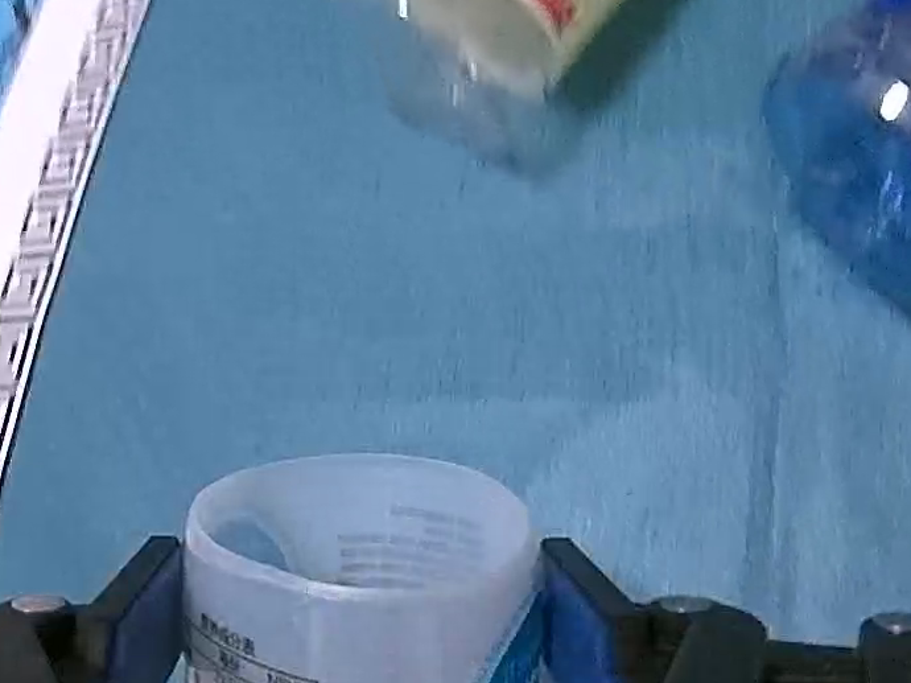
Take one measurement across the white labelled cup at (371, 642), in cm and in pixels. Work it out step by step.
Real span ≈ 4.6 cm
Edges: (185, 642), (539, 642)
Span in pixels = 539 − 185 = 354 px
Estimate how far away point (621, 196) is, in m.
0.25
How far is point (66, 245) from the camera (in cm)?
32.9
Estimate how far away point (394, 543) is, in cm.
14.5
